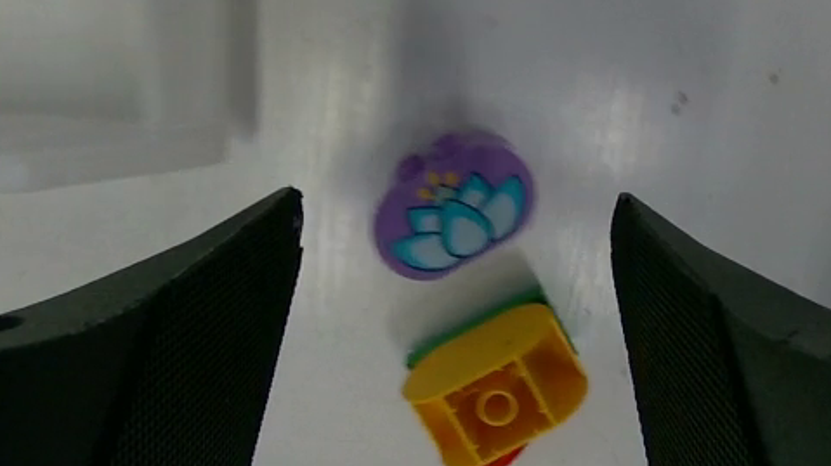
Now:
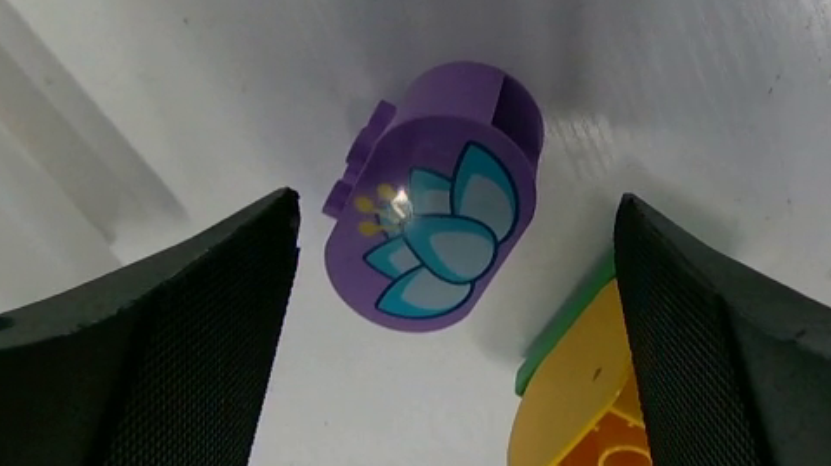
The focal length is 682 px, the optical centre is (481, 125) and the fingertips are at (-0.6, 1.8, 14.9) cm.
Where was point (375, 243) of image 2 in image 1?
[421, 204]
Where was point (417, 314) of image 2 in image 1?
[411, 264]
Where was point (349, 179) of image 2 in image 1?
[425, 157]
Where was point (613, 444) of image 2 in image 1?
[498, 387]
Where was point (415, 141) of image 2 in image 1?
[484, 157]
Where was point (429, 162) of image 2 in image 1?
[485, 174]
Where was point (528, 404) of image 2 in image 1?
[426, 365]
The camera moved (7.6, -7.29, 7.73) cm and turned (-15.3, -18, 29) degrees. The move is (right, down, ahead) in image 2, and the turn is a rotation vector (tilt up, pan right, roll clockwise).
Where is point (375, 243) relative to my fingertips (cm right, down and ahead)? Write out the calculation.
Same point in image 1: (421, 204)
Lens distortion: small
Without the rotation = (421, 204) rotated by (15.3, 18, -29) degrees = (631, -9)
Disparity in x = 631 - 375 = 256 px
Pixels from centre = 631 - 481 = 150 px
Depth = (focal length * move right - pixels from centre * move ahead) / disparity = (682 * 7.6 - 150 * 7.73) / 256 = (5183.2 - 1159.5) / 256 = 4023.7 / 256 = 15.7 cm
Right of the camera = (x - centre x) * depth / focal length = (375 - 481) * 15.7 / 682 = -2.4 cm
Down from the camera = (y - centre y) * depth / focal length = (243 - 125) * 15.7 / 682 = 2.7 cm
From the fingertips = (right, down, depth) - fingertips = (-2.4, 2.7, 15.7) - (-0.6, 1.8, 14.9) = (-1.8, 0.9, 0.8) cm
Between the fingers? maybe
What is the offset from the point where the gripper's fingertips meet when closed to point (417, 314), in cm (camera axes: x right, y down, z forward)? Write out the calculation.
Same point in image 1: (411, 264)
Lens distortion: small
Without the rotation = (411, 264) rotated by (15.3, 18, -29) degrees = (651, 50)
Disparity in y = 50 - 314 = -264 px
Pixels from centre = 50 - 125 = -75 px
Depth = (focal length * move down - pixels from centre * move ahead) / disparity = (682 * (-7.29) - (-75) * 7.73) / (-264) = (-4971.78 - (-579.75)) / (-264) = -4392.03 / (-264) = 16.6 cm
Right of the camera = (x - centre x) * depth / focal length = (417 - 481) * 16.6 / 682 = -1.6 cm
Down from the camera = (y - centre y) * depth / focal length = (314 - 125) * 16.6 / 682 = 4.6 cm
From the fingertips = (right, down, depth) - fingertips = (-1.6, 4.6, 16.6) - (-0.6, 1.8, 14.9) = (-1.0, 2.8, 1.7) cm
Between the fingers? no
